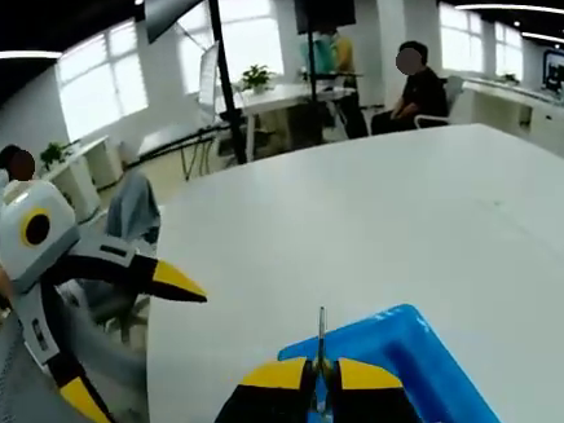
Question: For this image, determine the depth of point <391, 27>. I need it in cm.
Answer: 293.4 cm or so.

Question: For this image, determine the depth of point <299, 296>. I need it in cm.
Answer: 30.9 cm or so.

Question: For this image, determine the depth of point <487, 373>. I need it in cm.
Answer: 16.8 cm or so.

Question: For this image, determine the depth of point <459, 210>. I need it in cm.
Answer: 39.9 cm or so.

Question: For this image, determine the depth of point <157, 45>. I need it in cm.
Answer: 318.4 cm or so.

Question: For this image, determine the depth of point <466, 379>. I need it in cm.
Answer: 13.3 cm or so.

